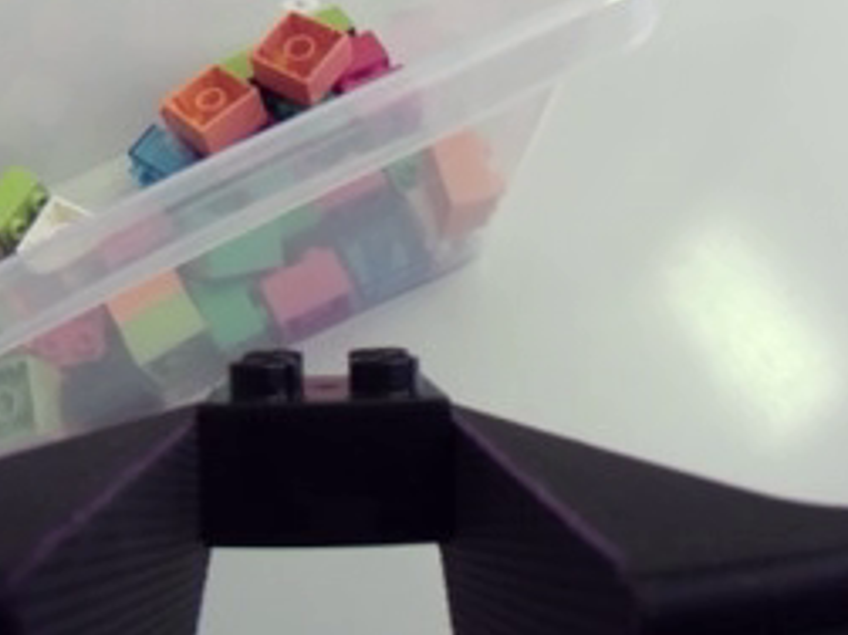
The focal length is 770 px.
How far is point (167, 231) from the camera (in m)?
0.156
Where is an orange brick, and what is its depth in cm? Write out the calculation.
Location: (214, 106)
Endpoints: (179, 137), (251, 85)
Size in the image = sqrt((251 - 179)^2 + (137 - 85)^2) = 89 px
Physical size: about 3.9 cm
Depth = focal length * physical size / size in the image = 770 * 3.9 / 89 = 33.7 cm
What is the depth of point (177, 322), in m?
0.233
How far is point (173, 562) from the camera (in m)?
0.080
